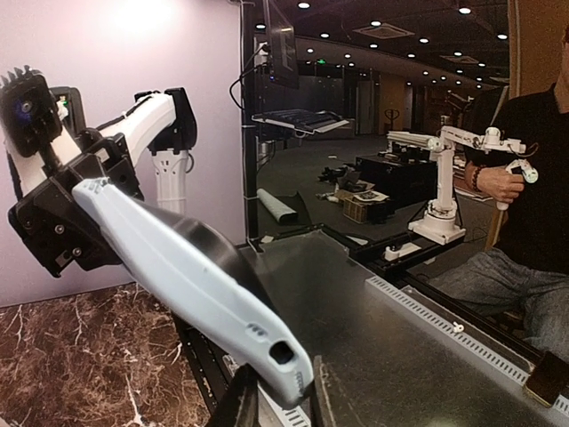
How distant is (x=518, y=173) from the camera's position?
2.167 ft

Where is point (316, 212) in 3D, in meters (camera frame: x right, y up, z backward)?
(0.436, 0.030, -3.344)

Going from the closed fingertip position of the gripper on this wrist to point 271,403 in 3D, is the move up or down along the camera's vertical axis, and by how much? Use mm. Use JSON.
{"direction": "down", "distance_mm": 234}

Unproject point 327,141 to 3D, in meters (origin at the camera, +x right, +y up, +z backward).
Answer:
(0.928, 1.343, -5.478)

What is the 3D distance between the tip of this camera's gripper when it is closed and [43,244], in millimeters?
191

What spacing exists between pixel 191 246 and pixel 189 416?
442 mm

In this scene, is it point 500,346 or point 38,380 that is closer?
point 38,380

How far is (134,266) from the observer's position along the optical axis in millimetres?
74

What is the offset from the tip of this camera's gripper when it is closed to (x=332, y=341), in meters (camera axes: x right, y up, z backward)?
(0.103, -0.184, -0.446)

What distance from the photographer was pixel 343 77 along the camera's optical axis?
469.8 centimetres

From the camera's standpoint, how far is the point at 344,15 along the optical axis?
164.37 inches

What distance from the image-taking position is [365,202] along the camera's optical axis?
10.194 feet

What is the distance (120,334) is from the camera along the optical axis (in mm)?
535

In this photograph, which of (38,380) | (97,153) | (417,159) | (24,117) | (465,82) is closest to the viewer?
(24,117)

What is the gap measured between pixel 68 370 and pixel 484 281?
1074 millimetres

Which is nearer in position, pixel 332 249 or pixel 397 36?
pixel 332 249

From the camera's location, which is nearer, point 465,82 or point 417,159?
point 417,159

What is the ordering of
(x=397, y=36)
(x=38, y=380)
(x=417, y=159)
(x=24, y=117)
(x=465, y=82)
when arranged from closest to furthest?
(x=24, y=117) → (x=38, y=380) → (x=417, y=159) → (x=397, y=36) → (x=465, y=82)

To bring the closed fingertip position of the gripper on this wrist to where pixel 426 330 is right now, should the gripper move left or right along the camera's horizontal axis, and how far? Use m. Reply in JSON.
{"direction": "right", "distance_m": 0.301}

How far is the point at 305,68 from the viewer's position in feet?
15.019

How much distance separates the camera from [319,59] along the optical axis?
4554 mm

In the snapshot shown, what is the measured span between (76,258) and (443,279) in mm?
915

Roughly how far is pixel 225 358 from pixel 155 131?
15.64 inches

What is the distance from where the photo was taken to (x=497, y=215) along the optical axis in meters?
1.994

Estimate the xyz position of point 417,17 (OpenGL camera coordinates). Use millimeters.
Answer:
(2234, 3144, -3808)

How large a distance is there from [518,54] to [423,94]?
3.764 meters

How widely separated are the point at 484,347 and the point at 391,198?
3086 millimetres
